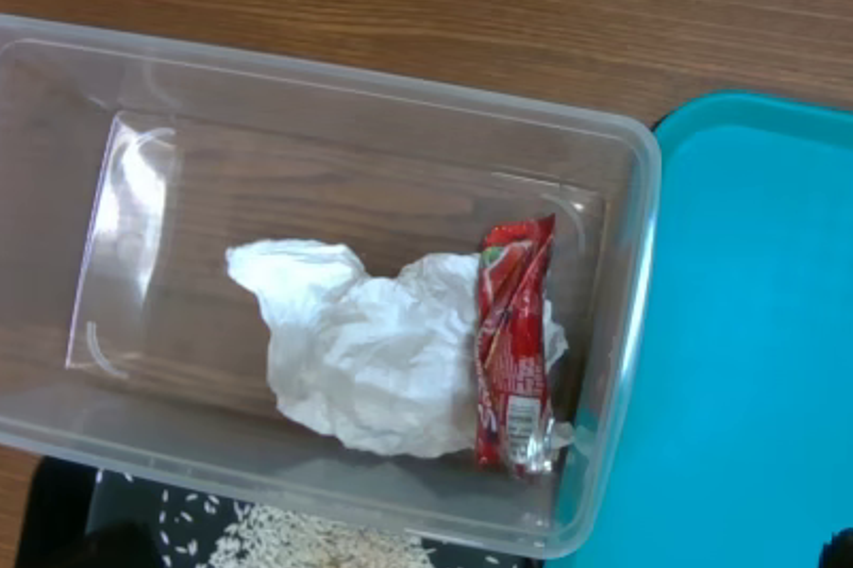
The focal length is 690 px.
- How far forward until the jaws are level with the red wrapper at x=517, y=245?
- 10.5 inches
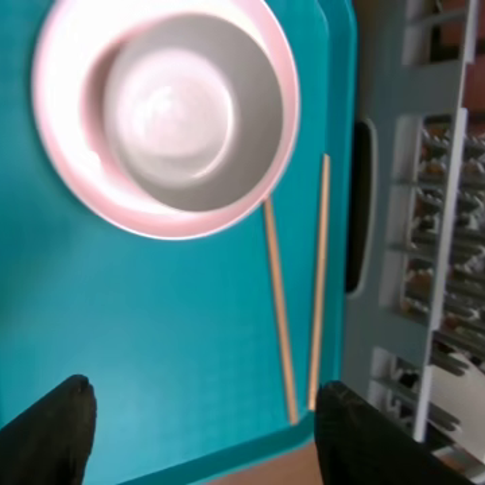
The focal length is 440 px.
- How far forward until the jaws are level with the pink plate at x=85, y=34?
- 9.2 inches
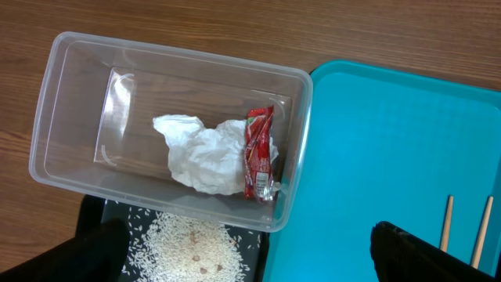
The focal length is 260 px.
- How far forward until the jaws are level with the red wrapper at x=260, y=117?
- 10.5 inches
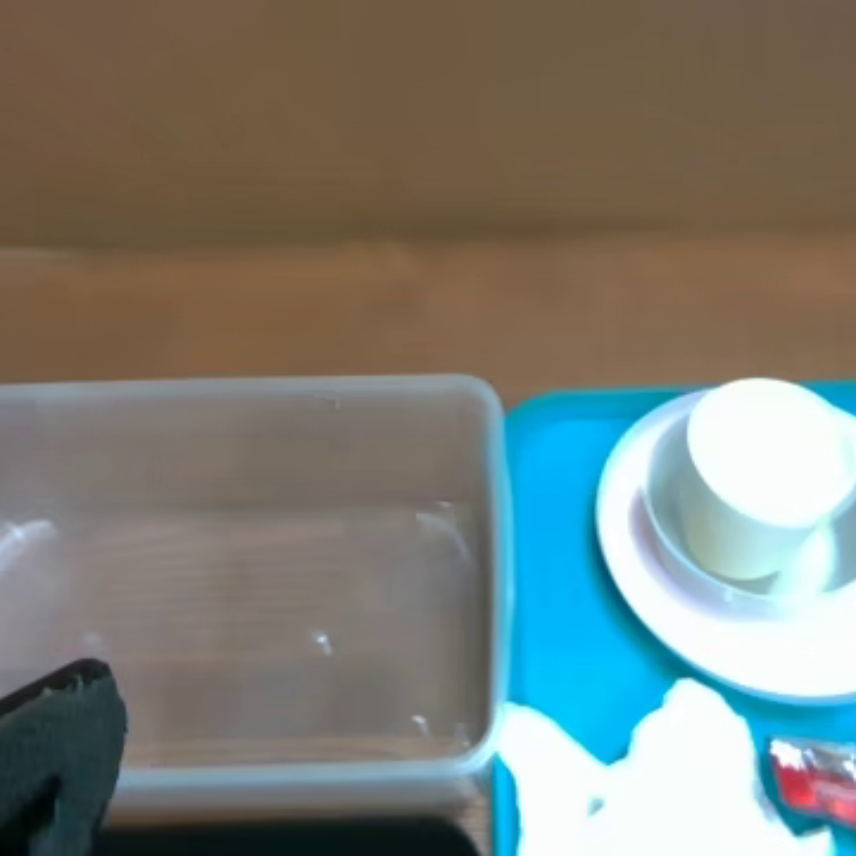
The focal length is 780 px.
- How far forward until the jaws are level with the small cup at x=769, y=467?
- 9.1 inches
